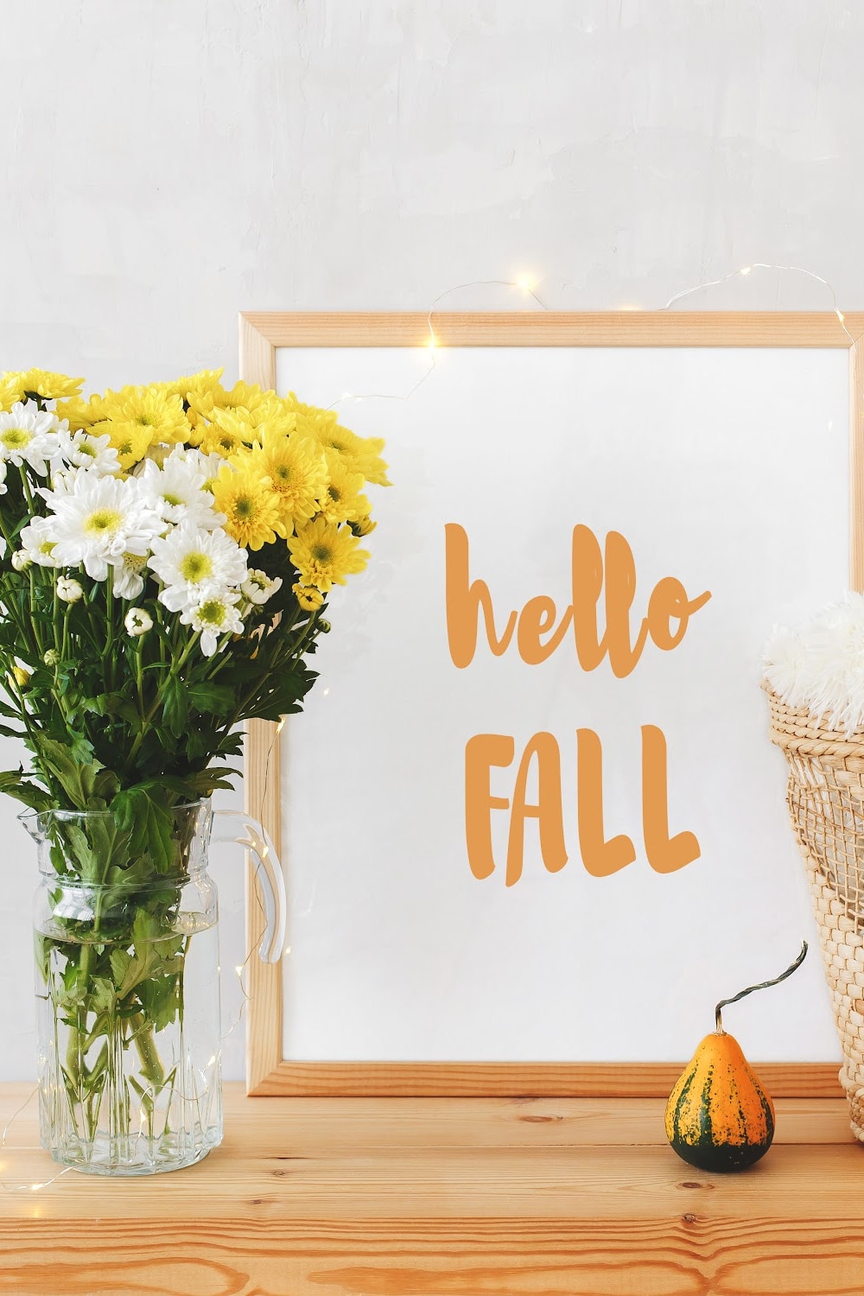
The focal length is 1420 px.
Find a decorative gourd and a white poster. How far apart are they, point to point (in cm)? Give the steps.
Decorative gourd: at (723, 1102), depth ≈ 81.1 cm
White poster: at (562, 709), depth ≈ 92.9 cm
Offset in the image plane ≈ 23.4 cm
Depth offset = 92.9 − 81.1 = 11.8 cm
Distance = √(offset in the image plane² + depth offset²) = √(23.4² + 11.8²) = 26.2 cm
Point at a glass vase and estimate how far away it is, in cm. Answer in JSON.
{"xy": [131, 990], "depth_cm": 80.6}
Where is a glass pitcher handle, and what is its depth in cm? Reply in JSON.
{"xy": [264, 881], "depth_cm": 86.4}
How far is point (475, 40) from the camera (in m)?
0.931
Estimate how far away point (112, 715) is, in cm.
77.6
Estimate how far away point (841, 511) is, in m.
0.925
